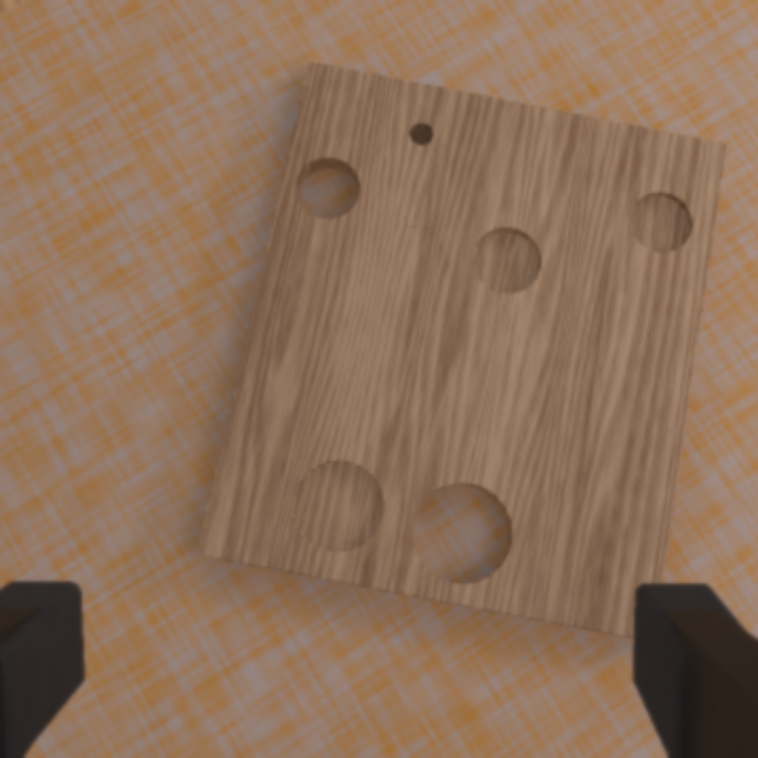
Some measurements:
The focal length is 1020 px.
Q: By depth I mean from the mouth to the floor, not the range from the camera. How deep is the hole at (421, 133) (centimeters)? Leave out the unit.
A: 0.9
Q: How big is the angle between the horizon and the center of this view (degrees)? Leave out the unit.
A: 80
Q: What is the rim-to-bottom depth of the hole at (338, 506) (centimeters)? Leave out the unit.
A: 0.4
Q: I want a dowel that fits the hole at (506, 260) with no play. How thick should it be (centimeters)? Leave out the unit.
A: 2.6
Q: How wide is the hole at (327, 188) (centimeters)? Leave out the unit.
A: 2.4
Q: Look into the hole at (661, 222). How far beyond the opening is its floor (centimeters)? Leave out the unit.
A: 0.4
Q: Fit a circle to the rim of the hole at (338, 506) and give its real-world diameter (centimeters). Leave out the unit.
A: 3.2
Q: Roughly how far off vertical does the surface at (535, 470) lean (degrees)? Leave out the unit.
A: 90
